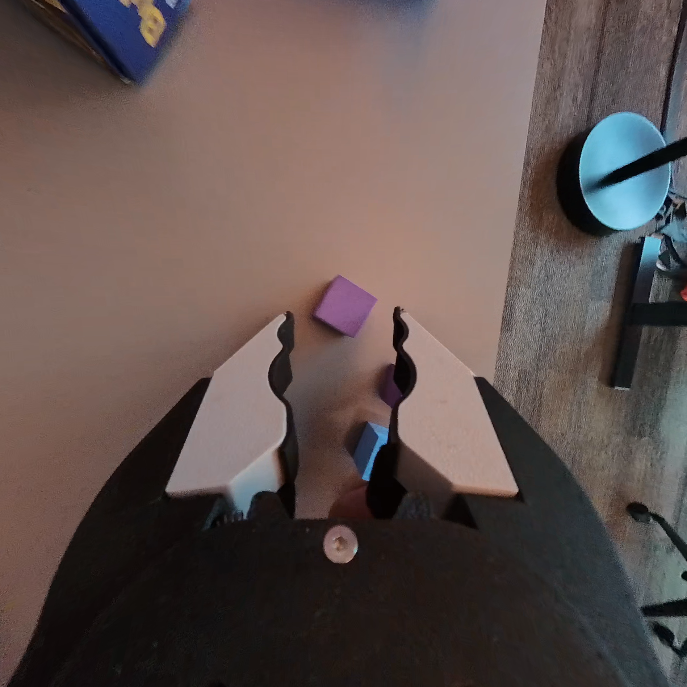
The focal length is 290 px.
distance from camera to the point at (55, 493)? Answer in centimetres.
~16cm
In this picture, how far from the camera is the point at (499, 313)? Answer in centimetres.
~20cm
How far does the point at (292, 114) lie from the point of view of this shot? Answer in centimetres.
~16cm
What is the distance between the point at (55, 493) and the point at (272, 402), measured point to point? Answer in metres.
~0.17m
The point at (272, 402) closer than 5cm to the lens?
No
